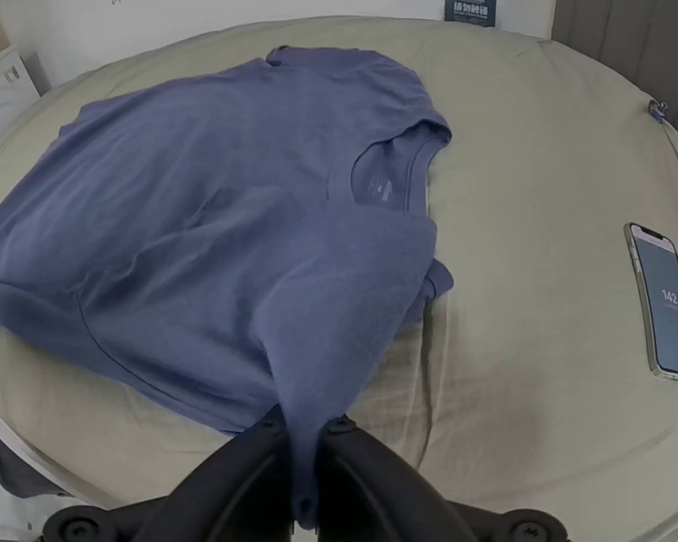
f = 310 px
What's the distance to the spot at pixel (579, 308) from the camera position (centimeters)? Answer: About 17.8 cm.
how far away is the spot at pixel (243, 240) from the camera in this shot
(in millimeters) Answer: About 210 mm.
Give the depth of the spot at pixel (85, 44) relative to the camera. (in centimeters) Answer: About 82.9 cm.
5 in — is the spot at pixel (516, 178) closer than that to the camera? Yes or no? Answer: No.
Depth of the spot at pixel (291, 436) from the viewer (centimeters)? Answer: About 9.0 cm.
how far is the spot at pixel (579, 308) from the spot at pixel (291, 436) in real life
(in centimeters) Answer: About 20.6 cm.
